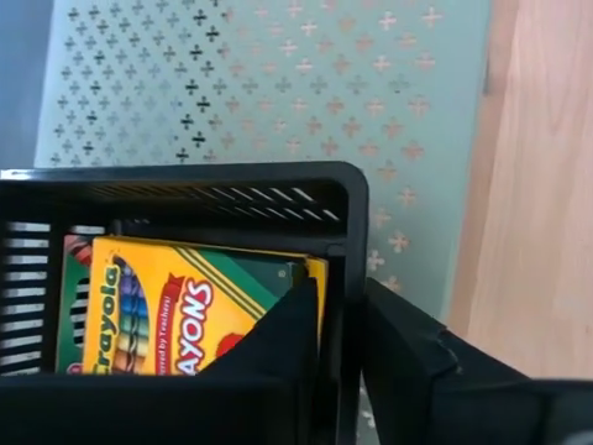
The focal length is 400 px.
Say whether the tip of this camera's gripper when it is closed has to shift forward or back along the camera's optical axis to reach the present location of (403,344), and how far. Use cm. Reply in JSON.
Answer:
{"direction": "back", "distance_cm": 4.0}

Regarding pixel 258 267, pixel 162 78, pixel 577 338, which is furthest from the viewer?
pixel 577 338

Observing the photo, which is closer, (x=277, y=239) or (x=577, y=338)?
(x=277, y=239)

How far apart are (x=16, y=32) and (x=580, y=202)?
2.357 meters

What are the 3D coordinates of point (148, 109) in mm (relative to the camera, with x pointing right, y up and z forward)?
(-71, 54, 193)

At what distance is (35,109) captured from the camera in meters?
1.777

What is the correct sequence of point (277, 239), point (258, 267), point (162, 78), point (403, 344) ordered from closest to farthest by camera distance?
point (403, 344)
point (258, 267)
point (277, 239)
point (162, 78)

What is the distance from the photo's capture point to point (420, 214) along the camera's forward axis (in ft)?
0.455

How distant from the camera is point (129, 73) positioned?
7.84 inches

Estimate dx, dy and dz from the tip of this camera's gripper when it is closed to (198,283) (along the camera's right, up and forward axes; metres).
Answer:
(-0.042, 0.001, 0.018)

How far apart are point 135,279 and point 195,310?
0.028m

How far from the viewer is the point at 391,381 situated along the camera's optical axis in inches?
2.96

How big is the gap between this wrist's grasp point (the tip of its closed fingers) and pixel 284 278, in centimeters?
1.5

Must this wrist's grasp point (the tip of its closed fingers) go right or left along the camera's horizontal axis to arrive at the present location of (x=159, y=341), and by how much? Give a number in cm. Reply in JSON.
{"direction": "left", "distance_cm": 5.6}

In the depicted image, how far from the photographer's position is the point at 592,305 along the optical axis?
242 millimetres

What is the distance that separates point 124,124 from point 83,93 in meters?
0.036

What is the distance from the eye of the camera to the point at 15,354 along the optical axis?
0.517 ft

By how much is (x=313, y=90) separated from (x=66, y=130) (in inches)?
5.67

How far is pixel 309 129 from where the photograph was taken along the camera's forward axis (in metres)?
0.157

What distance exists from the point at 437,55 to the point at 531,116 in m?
0.161

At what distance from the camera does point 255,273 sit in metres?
0.119

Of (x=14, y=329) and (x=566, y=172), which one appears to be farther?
(x=566, y=172)

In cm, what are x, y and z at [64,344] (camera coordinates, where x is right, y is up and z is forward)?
(-9.7, -5.1, 16.6)

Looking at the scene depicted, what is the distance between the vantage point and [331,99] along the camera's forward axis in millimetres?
154

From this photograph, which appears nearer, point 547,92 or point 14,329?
point 14,329

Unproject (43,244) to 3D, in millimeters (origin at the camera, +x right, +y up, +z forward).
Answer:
(-104, -9, 164)

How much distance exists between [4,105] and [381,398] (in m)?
2.352
